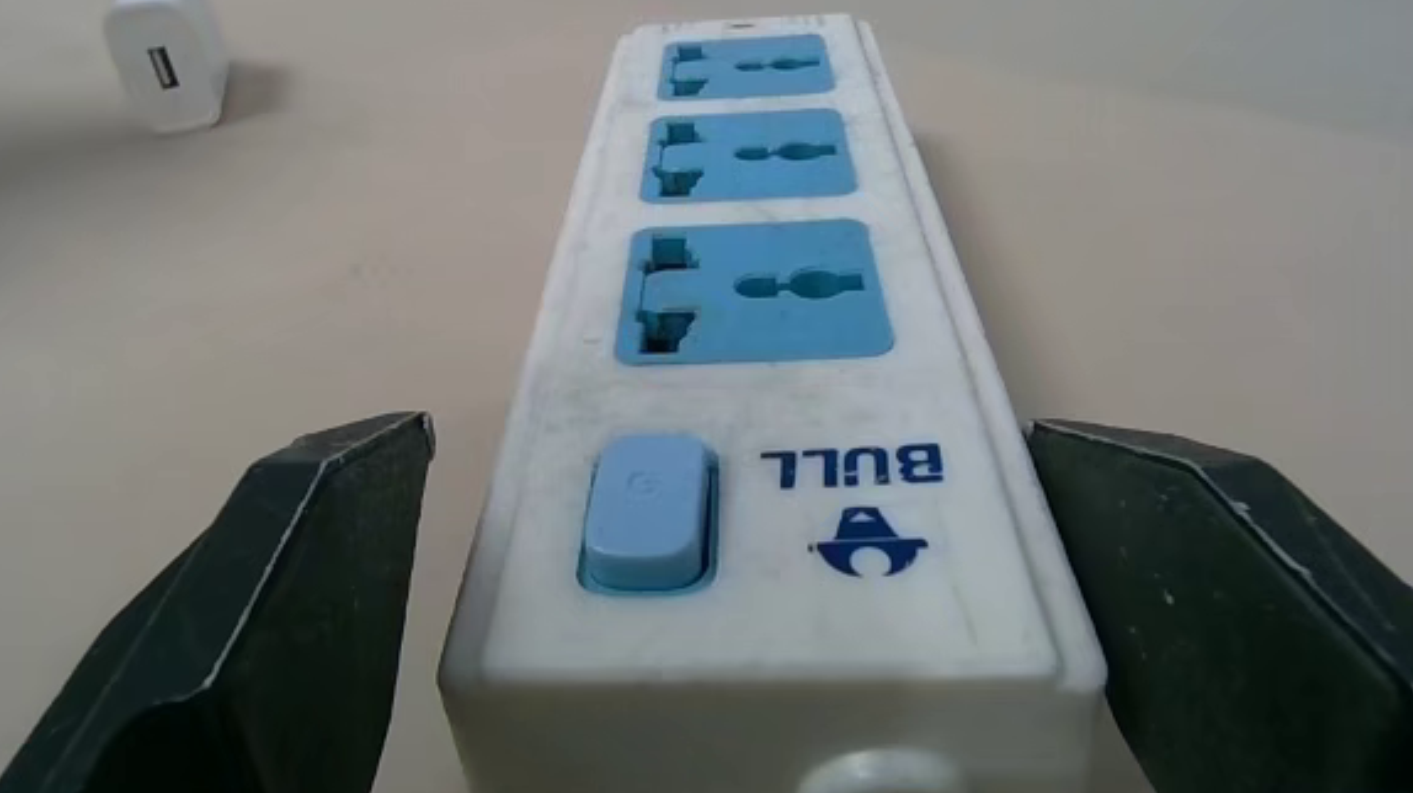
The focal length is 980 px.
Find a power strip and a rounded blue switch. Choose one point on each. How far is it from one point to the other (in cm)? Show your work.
Power strip: pixel (769, 609), depth ≈ 8.3 cm
Rounded blue switch: pixel (648, 515), depth ≈ 8.8 cm
Difference in the image plane ≈ 1.3 cm
Depth difference = 8.8 − 8.3 = 0.5 cm
Total distance = √(difference in the image plane² + depth difference²) = √(1.3² + 0.5²) = 1.4 cm
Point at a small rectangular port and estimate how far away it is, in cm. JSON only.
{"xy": [156, 52], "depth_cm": 27.0}
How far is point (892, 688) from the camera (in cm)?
7.8
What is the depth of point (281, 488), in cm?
7.2
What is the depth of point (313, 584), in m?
0.069
